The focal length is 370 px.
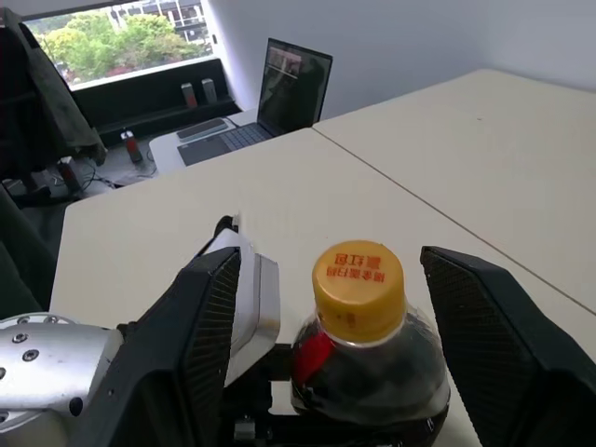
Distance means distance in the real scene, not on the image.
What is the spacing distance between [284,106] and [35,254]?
2.305 feet

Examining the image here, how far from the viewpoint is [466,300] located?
0.079 metres

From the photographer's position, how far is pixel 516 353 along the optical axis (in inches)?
2.46

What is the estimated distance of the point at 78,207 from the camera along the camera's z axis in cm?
50.2

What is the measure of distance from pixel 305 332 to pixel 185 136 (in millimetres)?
1016

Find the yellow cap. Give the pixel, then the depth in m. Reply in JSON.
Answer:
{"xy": [358, 288], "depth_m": 0.104}

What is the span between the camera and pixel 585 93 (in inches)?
21.60

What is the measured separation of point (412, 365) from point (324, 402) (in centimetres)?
3.4

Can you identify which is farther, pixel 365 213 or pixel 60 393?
pixel 365 213

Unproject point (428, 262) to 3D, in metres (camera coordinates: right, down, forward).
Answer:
(0.036, 0.010, 0.099)

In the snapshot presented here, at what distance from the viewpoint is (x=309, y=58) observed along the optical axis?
2.794ft

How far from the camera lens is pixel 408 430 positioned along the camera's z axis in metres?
0.133

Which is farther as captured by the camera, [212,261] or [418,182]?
[418,182]

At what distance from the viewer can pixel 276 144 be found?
0.573m

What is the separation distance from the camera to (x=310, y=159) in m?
0.512

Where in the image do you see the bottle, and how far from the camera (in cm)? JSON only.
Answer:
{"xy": [368, 368], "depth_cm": 12.1}

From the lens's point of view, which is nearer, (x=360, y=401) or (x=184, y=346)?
(x=184, y=346)

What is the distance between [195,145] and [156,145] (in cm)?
13.1

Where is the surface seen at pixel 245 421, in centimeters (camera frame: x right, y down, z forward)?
(-1.9, 7.9, 14.6)
